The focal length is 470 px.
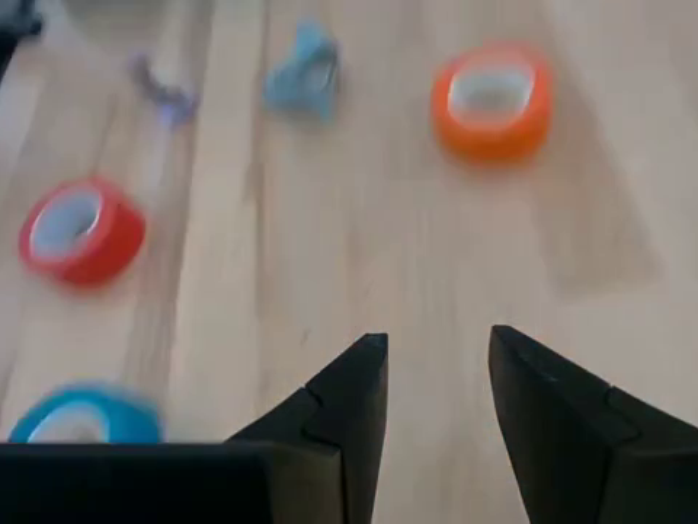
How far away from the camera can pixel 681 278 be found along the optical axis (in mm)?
191

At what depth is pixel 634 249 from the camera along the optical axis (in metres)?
0.202

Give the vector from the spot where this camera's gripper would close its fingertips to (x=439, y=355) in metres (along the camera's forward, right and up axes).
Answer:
(0.098, 0.020, -0.023)

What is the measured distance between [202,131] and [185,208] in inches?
2.37

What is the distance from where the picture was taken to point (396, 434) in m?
0.196

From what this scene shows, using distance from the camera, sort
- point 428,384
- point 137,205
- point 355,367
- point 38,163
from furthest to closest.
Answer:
point 38,163
point 137,205
point 428,384
point 355,367

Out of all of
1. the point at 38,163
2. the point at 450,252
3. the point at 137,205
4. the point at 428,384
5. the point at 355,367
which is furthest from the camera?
the point at 38,163

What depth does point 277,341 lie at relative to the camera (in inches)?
9.14

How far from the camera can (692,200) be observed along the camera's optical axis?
8.06 inches

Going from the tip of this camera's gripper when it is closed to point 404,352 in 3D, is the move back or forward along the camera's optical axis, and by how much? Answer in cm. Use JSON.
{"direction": "forward", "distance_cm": 10.4}

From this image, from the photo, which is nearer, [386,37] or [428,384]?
[428,384]

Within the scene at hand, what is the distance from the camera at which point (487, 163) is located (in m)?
0.242

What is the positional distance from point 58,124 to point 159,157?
0.344 feet

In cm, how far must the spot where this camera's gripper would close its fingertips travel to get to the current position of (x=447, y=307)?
11.1

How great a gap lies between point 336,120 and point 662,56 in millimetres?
190

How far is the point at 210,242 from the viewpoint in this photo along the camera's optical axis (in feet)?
0.894

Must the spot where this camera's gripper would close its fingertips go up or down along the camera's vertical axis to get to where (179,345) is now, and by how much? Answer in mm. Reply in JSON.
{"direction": "down", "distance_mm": 23}

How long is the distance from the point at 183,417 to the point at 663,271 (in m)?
0.229

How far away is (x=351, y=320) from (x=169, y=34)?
29.4cm

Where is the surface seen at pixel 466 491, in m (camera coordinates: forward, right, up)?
(0.179, 0.046, -0.089)

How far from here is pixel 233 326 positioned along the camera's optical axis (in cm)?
24.3

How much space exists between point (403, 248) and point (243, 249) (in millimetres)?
89

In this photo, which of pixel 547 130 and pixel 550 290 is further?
pixel 547 130

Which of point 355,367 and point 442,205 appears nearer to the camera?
point 355,367

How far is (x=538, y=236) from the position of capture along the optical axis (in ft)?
0.716

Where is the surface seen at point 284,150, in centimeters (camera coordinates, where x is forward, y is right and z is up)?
(29.0, -3.8, 6.7)

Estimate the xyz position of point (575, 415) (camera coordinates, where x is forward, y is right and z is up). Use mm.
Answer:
(62, 31, -21)
